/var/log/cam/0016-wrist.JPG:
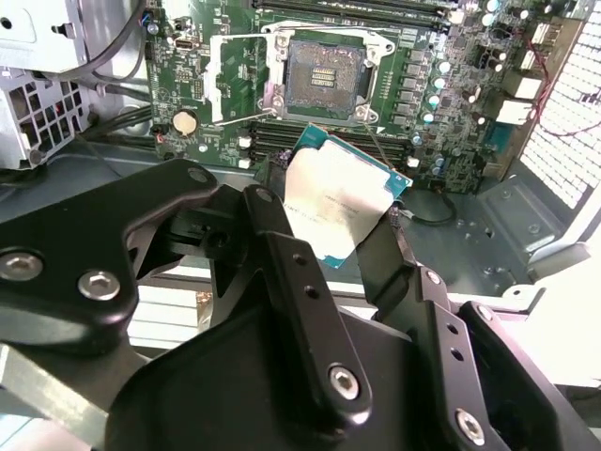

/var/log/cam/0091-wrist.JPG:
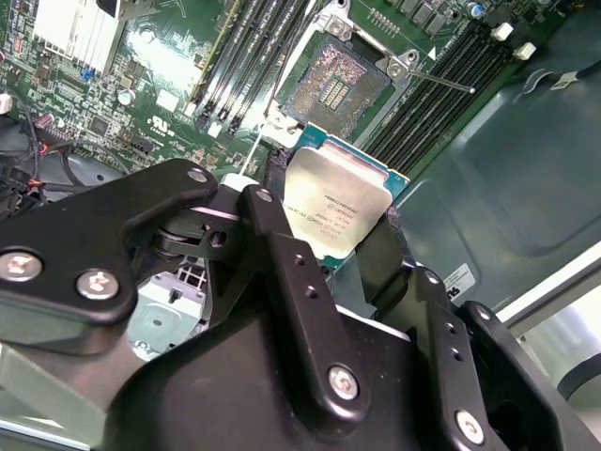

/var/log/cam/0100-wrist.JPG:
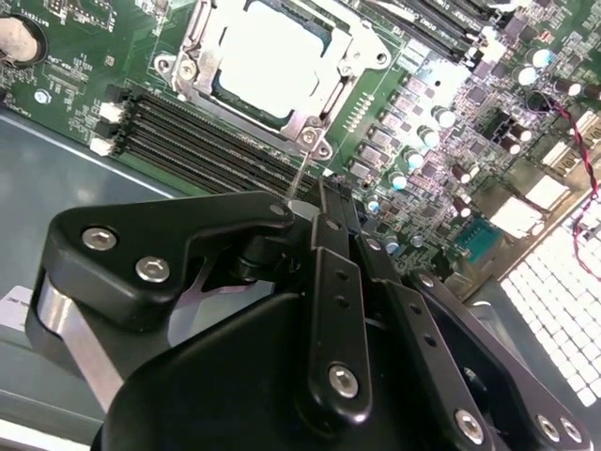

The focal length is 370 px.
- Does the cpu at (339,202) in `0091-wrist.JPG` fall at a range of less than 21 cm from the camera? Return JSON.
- {"result": true}
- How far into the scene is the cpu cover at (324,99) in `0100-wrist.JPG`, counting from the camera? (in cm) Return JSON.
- {"result_cm": 18.8}
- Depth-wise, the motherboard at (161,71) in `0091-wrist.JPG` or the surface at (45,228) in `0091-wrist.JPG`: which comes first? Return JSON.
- {"result": "surface at (45,228) in `0091-wrist.JPG`"}
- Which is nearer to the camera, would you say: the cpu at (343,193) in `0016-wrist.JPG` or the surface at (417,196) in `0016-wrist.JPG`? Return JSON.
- {"result": "cpu at (343,193) in `0016-wrist.JPG`"}
